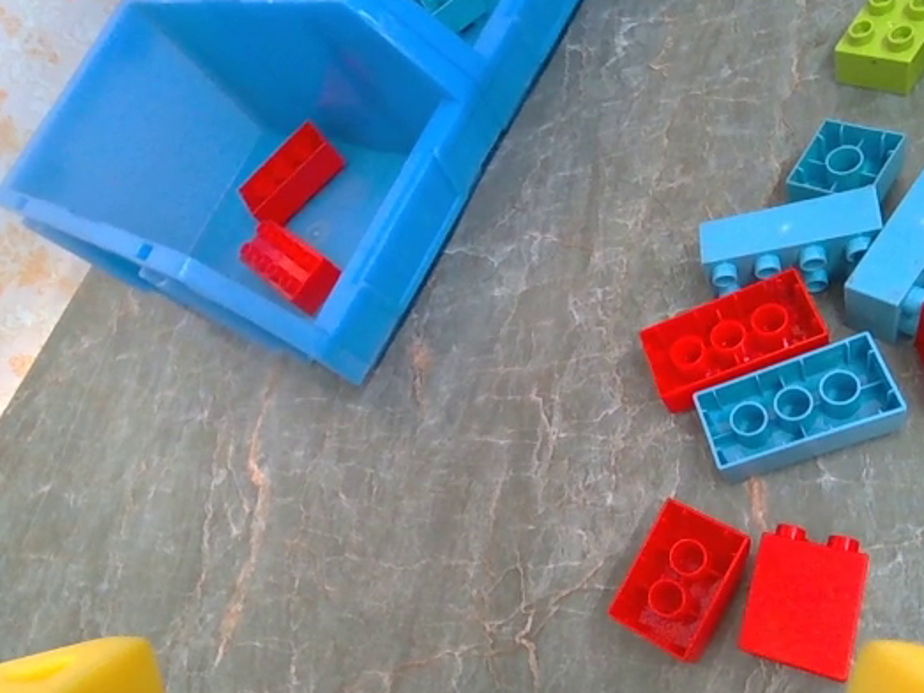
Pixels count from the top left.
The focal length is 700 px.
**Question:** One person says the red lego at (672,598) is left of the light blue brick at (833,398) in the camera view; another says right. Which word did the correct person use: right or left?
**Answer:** Left

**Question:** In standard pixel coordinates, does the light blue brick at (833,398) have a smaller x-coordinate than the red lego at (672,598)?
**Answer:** No

